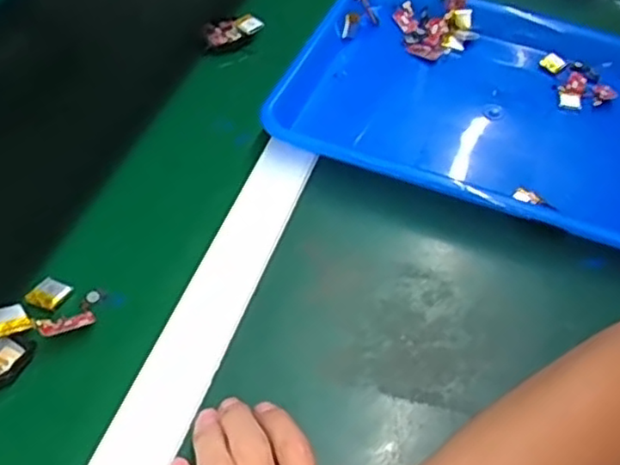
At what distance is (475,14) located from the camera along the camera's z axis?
611 millimetres

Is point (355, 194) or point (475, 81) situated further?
point (475, 81)

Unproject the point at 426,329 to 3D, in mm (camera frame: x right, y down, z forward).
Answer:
(75, 62, 420)

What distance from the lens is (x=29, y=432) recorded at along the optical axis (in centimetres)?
37.9

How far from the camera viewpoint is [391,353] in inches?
15.97

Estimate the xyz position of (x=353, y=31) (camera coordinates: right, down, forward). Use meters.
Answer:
(0.041, -0.183, 0.605)

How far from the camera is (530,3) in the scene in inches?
27.27

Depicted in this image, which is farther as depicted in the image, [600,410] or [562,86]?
[562,86]

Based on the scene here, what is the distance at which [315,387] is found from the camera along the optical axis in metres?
0.393

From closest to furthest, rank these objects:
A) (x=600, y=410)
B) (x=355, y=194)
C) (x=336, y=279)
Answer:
(x=600, y=410) → (x=336, y=279) → (x=355, y=194)

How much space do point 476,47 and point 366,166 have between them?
0.208 m

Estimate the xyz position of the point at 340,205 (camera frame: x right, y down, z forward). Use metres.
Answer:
(0.022, -0.019, 0.481)

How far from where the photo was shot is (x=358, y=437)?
38.0 cm

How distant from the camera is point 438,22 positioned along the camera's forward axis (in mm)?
612

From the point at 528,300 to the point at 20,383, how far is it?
321mm

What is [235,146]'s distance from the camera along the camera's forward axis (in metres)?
0.527

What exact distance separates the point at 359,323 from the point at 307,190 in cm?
11.8

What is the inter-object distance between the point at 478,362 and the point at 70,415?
9.49 inches

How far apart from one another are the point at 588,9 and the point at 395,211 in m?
0.386

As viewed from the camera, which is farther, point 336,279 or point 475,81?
point 475,81

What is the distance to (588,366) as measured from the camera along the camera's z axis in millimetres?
319

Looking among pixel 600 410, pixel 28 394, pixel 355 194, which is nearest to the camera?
pixel 600 410

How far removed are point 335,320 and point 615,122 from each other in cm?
31.3
